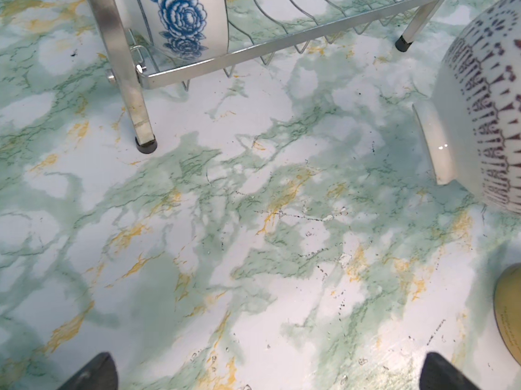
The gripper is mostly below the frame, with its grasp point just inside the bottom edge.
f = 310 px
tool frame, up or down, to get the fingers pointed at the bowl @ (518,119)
Up.
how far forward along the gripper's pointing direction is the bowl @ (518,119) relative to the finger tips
68mm.
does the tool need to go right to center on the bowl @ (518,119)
yes
